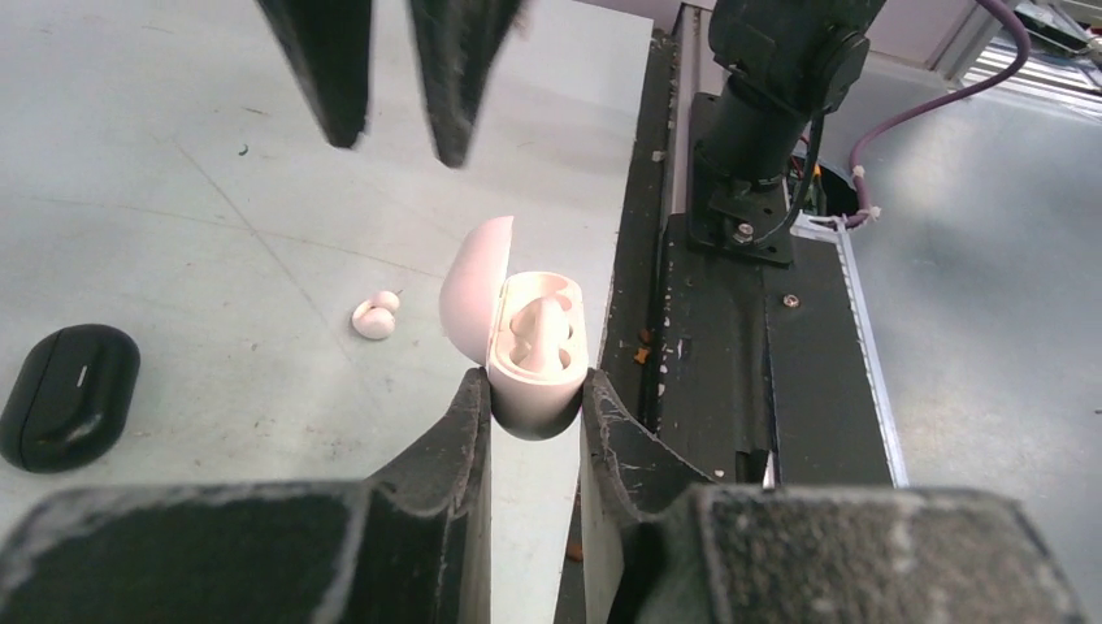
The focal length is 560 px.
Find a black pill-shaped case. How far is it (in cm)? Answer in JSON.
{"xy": [63, 419], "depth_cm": 21.4}
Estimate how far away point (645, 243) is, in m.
0.386
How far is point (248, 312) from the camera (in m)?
0.284
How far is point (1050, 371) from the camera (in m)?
0.341
